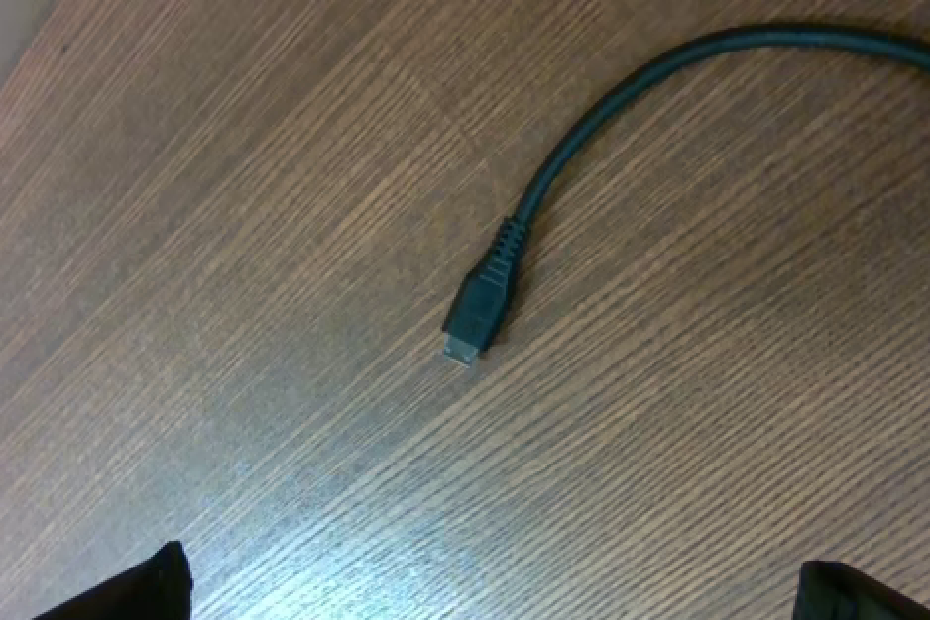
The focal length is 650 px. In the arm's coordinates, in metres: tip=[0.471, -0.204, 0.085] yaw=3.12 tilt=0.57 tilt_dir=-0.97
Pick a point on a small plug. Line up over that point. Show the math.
Small plug: pixel (476, 315)
Spot straight below the gripper: (615, 486)
Offset right in the image ≈ -0.040 m
Offset up in the image ≈ 0.048 m
Image right, in the arm's axes = (cos(yaw), sin(yaw)) = (cos(3.12), sin(3.12)) = (-1.000, 0.022)
Image up, in the arm's axes = (-sin(yaw), cos(yaw)) = (-0.022, -1.000)
Move = offset right × image right + offset up × image up = -0.040 × (-1.000, 0.022) + 0.048 × (-0.022, -1.000) = (0.039, -0.049) m
Goal = tip + move = (0.471, -0.204) + (0.039, -0.049) = (0.510, -0.253) m
Length of the move = √(0.039² + (-0.049)²) = 0.063 m
Already lined up (within 0.02 m)? 0.063 ≥ 0.02, so no
